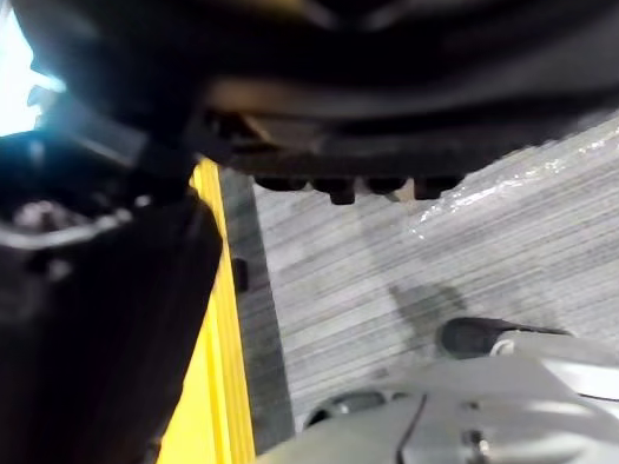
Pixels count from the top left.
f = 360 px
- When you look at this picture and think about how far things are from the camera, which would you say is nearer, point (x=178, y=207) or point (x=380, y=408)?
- Of point (x=178, y=207) and point (x=380, y=408), the camera is closer to point (x=178, y=207).
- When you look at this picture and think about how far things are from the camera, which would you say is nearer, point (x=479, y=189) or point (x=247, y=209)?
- Of point (x=479, y=189) and point (x=247, y=209), the camera is closer to point (x=479, y=189).
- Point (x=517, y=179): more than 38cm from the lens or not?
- yes
